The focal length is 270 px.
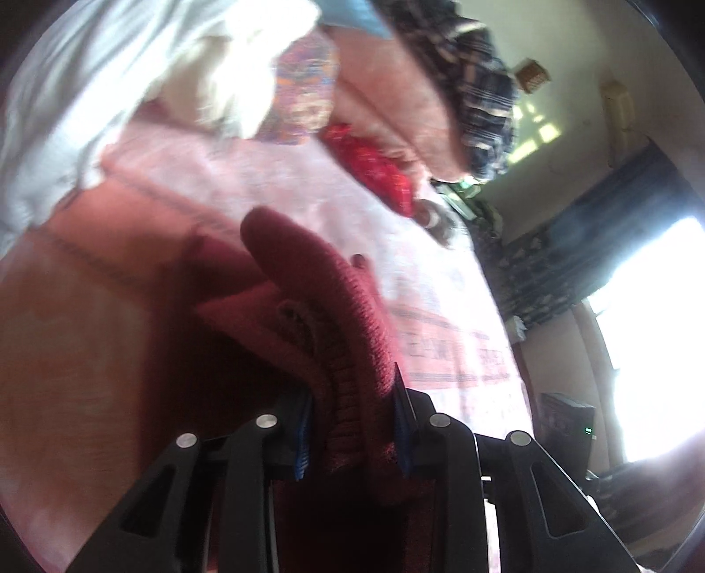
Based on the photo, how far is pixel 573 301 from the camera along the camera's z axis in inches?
67.79

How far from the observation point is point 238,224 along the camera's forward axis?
28.1cm

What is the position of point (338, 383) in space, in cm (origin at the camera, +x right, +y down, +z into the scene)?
(-0.5, 3.3, 10.3)

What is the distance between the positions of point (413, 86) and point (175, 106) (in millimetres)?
537

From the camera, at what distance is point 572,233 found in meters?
1.80

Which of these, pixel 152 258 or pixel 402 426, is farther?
pixel 152 258

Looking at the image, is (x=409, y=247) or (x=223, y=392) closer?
(x=223, y=392)

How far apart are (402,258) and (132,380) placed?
0.48 metres

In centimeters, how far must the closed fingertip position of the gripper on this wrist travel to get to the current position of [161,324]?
16.1

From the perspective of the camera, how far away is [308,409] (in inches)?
3.45

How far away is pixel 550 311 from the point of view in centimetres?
186.6

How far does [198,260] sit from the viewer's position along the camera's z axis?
8.96 inches

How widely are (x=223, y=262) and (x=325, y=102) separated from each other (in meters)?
0.26

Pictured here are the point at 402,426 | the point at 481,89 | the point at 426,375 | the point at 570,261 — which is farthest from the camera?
the point at 570,261

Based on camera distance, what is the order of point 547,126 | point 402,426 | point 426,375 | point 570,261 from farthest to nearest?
point 570,261, point 547,126, point 426,375, point 402,426

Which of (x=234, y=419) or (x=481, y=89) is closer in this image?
(x=234, y=419)

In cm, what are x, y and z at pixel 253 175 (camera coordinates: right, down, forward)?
(-13.9, -17.7, 33.9)

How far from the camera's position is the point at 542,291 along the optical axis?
1961 mm

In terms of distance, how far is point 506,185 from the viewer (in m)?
1.92

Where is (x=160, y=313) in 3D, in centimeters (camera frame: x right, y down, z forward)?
(-15.7, 1.1, 18.3)

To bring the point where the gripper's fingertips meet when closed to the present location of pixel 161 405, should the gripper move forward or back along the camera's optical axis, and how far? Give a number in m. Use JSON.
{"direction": "forward", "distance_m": 0.022}

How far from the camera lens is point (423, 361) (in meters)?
0.40

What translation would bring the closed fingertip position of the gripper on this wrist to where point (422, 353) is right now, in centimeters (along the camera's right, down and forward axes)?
(11.2, 4.9, 27.9)

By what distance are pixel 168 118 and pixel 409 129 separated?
21.59 inches

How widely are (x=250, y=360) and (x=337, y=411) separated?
0.14m

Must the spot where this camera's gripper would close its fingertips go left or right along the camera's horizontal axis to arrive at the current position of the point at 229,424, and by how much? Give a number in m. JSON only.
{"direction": "left", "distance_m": 0.095}

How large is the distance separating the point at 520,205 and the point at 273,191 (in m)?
2.57
